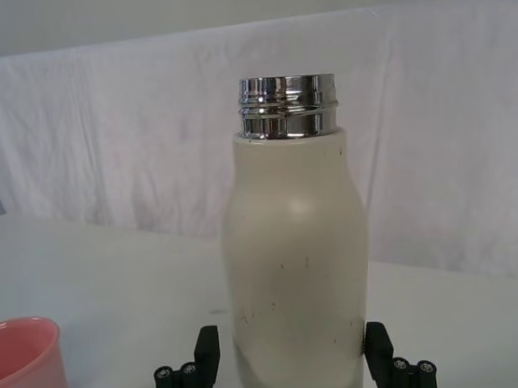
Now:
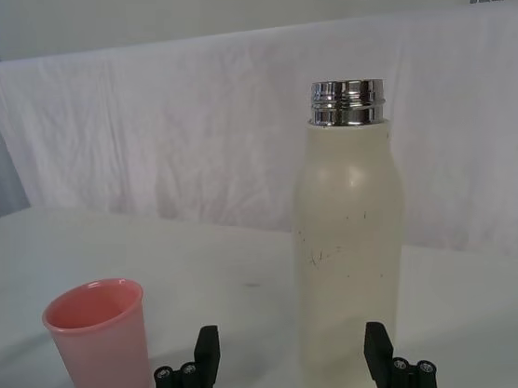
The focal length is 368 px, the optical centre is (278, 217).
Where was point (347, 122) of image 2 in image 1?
[286, 133]
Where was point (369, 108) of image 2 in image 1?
[315, 113]
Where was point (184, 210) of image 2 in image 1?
[162, 220]
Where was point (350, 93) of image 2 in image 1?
[288, 93]
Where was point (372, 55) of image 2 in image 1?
[357, 51]
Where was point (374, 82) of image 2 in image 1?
[321, 77]
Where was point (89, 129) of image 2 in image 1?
[62, 133]
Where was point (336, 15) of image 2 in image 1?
[325, 10]
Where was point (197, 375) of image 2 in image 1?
on the gripper
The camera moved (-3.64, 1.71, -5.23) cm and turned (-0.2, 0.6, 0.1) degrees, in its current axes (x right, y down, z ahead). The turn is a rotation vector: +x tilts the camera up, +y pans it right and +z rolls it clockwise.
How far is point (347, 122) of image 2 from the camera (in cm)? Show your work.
In image 1: (286, 133)
Lens distortion: small
Without the rotation = (286, 133) rotated by (0.2, -0.6, -0.1) degrees = (282, 132)
Disparity in x = 282 - 347 = -65 px
Pixels from centre = 282 - 278 = 4 px
Depth = (focal length * move right - pixels from centre * move ahead) / disparity = (368 * (-3.64) - 4 * (-5.23)) / (-65) = (-1339.52 - (-20.92)) / (-65) = -1318.6 / (-65) = 20.3 cm
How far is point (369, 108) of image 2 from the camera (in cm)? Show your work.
In image 1: (315, 113)
Lens distortion: small
Without the rotation = (315, 113) rotated by (0.2, -0.6, -0.1) degrees = (311, 112)
Disparity in x = 311 - 369 = -58 px
Pixels from centre = 311 - 278 = 33 px
Depth = (focal length * move right - pixels from centre * move ahead) / disparity = (368 * (-3.64) - 33 * (-5.23)) / (-58) = (-1339.52 - (-172.59)) / (-58) = -1166.93 / (-58) = 20.1 cm
